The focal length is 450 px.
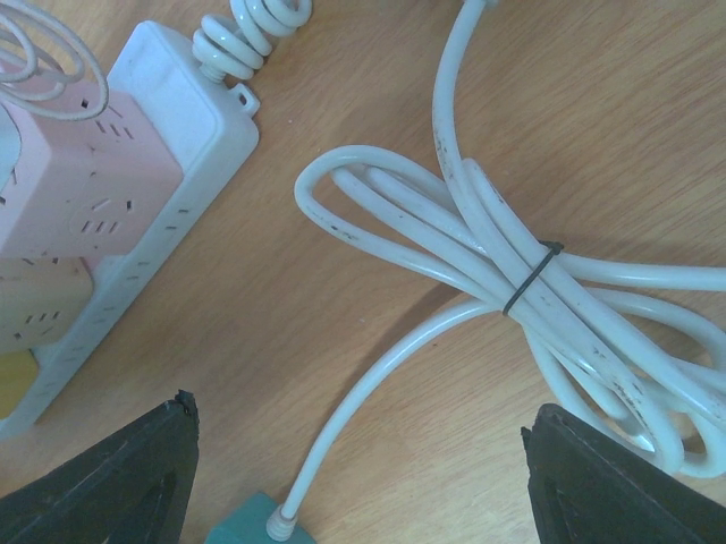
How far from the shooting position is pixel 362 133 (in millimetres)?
196

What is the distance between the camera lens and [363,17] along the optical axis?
0.192 m

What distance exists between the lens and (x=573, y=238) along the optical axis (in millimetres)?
162

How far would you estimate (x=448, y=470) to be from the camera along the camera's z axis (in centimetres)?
18.9

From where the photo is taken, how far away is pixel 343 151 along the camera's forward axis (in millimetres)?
161

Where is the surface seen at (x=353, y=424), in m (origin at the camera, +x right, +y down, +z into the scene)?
(-0.003, 0.073, 0.208)

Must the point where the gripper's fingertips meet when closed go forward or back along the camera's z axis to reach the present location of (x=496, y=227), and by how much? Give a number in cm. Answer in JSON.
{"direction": "forward", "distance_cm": 4.1}

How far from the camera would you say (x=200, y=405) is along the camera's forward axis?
0.251 m

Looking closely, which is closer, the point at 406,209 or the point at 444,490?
the point at 406,209

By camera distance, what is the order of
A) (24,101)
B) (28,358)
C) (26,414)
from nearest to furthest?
(24,101), (28,358), (26,414)

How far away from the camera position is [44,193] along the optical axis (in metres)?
0.162

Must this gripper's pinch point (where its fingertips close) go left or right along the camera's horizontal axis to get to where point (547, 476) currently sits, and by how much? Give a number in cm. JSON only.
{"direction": "right", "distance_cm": 3.6}

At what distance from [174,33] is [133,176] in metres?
0.083

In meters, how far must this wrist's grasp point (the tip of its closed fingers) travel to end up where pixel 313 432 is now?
0.133

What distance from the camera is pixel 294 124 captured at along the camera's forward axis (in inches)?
8.33

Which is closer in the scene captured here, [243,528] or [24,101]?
[24,101]

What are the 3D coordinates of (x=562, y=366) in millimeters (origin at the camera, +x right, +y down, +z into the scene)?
(73, 35, 159)

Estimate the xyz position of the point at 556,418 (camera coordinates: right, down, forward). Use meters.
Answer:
(0.037, 0.028, 0.083)

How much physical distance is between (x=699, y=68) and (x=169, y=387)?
0.285m

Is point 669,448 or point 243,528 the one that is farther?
point 243,528

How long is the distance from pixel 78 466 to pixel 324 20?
0.651 ft

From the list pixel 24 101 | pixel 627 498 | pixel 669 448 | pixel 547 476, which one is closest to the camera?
pixel 627 498

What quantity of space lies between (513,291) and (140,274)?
0.665 ft

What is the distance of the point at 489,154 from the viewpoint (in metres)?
0.173

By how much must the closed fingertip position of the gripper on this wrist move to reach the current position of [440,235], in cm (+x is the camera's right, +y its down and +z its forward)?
(2.6, -4.5, 5.0)

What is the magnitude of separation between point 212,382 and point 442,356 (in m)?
0.133

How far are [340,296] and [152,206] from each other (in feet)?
0.318
